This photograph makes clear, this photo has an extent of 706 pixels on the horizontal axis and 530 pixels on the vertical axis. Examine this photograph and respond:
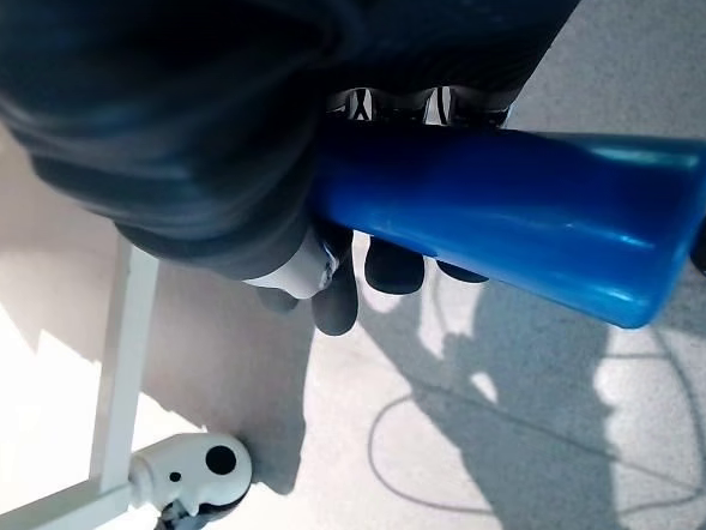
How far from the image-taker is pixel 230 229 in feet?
0.231

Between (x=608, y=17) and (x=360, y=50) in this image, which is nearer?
(x=360, y=50)

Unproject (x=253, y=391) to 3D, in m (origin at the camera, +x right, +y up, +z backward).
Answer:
(-0.147, -0.187, -0.546)

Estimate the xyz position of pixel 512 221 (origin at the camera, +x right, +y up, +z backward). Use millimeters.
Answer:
(35, 9, -84)

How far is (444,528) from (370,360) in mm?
210

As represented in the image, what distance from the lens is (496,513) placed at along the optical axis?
406mm

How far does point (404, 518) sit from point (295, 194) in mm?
497

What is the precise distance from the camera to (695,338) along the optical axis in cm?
33.3

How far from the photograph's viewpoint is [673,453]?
34.0 cm

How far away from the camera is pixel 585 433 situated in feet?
1.212

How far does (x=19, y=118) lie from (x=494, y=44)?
0.081 m

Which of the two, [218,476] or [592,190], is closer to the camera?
[592,190]

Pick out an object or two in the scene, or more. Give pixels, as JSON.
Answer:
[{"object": "white caster", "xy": [189, 474]}, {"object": "blue handle", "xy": [508, 241]}]

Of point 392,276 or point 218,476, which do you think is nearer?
point 392,276

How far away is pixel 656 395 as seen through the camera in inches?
13.57

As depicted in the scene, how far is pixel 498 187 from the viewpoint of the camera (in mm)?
87

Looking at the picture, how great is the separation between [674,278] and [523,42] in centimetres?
5.5

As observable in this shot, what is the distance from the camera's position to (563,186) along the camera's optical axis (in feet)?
0.264
